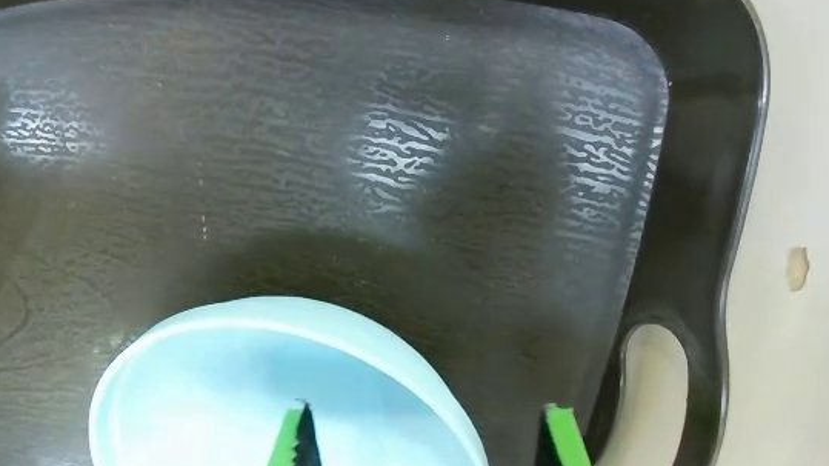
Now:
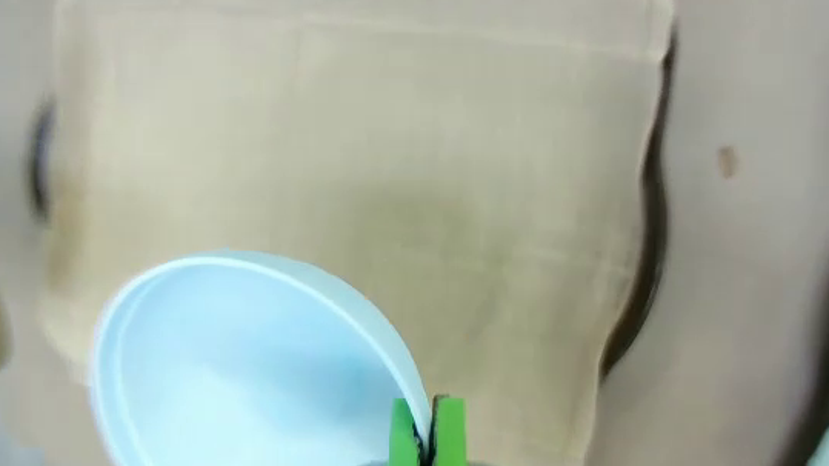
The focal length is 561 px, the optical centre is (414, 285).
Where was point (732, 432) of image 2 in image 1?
out of view
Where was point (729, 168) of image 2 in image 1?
[799, 276]
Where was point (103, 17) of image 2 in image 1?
out of view
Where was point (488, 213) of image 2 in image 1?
hidden
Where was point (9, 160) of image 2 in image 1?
out of view
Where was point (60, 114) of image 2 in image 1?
out of view
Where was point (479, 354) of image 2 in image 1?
out of view
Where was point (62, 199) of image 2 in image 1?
out of view
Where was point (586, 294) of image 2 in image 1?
out of view
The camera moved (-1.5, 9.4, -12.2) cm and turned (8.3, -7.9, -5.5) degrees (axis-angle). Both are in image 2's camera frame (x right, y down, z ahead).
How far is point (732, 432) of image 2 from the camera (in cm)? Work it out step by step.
Match in image 1: out of view, so can't triangulate
Depth by eye ≈ 28.6 cm
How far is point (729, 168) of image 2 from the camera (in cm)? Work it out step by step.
Match in image 1: (799, 276)
Lens distortion: too large to triangulate
Depth by eye ≈ 25.9 cm
